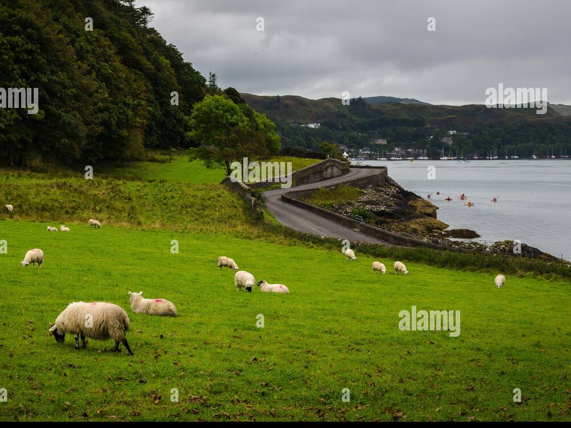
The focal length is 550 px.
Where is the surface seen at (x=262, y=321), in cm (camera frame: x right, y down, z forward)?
(-75, 353, 1816)

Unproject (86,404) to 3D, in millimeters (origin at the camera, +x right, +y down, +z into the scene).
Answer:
(-3757, 3602, 10282)

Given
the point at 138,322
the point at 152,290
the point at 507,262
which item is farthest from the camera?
the point at 507,262

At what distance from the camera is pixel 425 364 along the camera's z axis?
15.2 meters

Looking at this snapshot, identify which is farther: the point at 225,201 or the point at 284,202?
the point at 284,202

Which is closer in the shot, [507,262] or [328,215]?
[507,262]

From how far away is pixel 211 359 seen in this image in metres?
13.7

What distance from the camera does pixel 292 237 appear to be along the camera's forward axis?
4943 centimetres

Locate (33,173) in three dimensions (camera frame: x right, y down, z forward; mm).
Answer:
(-28908, -4619, 61689)

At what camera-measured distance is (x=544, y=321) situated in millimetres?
23463

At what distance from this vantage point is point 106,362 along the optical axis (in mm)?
12569

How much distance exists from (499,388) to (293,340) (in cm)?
569

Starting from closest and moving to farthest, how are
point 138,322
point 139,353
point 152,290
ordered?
point 139,353 → point 138,322 → point 152,290

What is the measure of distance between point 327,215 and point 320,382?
55.4 m

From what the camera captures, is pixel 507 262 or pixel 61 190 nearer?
pixel 507 262

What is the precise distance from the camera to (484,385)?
13.8 m

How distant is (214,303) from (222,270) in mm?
8805

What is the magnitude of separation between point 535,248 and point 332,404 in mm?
64510

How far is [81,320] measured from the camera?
13.5 meters

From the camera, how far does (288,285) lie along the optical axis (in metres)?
27.4

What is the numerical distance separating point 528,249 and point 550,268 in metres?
24.2

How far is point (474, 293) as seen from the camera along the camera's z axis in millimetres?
30494
